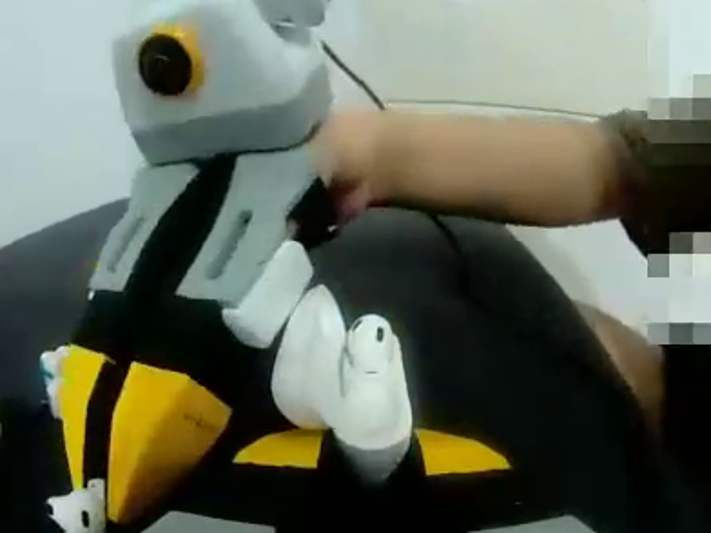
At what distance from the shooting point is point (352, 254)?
31.0 cm

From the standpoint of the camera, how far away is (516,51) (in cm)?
58.0

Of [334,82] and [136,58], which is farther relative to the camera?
[334,82]

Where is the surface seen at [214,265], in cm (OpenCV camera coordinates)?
(-4.0, 0.0, 10.4)

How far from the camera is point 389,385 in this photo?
0.338ft

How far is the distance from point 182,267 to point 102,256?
0.145 ft

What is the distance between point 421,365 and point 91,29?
772 mm

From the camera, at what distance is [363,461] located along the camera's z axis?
8.9 cm

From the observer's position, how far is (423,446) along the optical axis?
0.090 meters

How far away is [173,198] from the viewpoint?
12.9cm

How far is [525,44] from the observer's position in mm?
571

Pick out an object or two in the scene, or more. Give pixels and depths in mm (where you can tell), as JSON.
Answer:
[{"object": "black bench", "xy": [543, 350], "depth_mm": 167}, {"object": "open white charging case", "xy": [340, 383], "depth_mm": 106}, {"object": "white earphone", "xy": [77, 515]}]

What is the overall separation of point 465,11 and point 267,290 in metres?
0.688

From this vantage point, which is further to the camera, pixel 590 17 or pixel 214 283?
pixel 590 17

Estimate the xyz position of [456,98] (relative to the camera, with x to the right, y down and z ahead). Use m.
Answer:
(0.180, -0.302, 0.629)

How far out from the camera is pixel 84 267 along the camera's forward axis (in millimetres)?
301

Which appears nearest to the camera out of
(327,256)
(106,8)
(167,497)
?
(167,497)

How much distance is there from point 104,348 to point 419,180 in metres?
0.179
